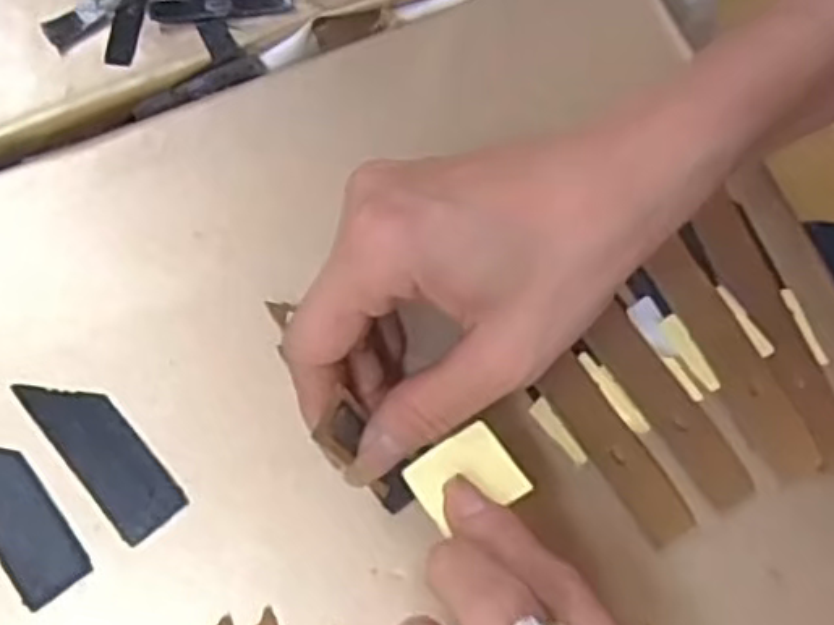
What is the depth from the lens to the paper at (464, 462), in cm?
27.3
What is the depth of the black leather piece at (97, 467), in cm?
32.1
